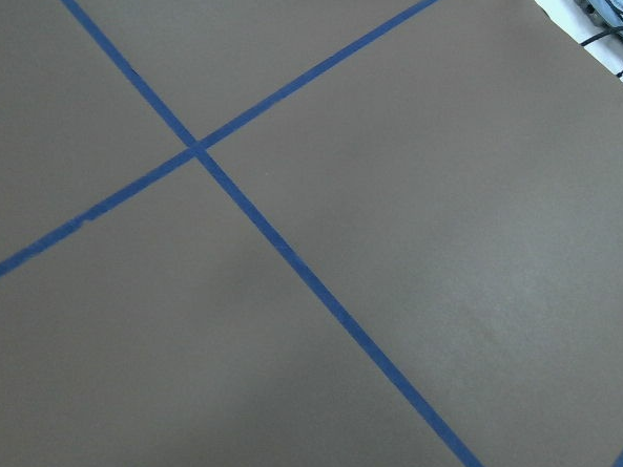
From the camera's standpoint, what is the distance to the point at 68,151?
0.379m

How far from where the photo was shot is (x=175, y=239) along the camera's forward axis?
1.204ft

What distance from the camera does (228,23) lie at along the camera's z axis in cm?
45.1

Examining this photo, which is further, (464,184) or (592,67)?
(592,67)

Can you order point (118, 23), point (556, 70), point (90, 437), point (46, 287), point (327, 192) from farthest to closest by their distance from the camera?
point (556, 70)
point (118, 23)
point (327, 192)
point (46, 287)
point (90, 437)

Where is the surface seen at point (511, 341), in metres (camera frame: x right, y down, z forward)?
(0.155, 0.084, 0.381)

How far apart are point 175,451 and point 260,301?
113 millimetres

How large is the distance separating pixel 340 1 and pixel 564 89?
0.242 metres

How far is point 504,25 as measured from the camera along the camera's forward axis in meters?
0.507

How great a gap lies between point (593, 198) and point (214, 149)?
1.121 ft

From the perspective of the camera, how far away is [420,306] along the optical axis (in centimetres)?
37.9

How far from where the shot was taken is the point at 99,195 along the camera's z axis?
37.0cm

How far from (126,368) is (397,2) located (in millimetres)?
426

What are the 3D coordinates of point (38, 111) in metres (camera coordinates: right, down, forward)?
(-0.220, -0.098, 0.387)

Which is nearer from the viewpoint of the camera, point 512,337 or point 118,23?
point 512,337

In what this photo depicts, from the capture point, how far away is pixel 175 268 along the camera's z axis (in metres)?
0.359

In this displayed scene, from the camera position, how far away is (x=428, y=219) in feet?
1.340

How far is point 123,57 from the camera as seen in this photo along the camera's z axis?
1.375 ft

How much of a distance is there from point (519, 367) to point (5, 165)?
0.421 m

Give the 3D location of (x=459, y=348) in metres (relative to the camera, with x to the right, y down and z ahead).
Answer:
(0.113, 0.088, 0.372)

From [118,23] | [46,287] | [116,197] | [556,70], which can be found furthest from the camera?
[556,70]

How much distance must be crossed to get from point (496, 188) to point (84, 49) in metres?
0.379

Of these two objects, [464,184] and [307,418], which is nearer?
[307,418]
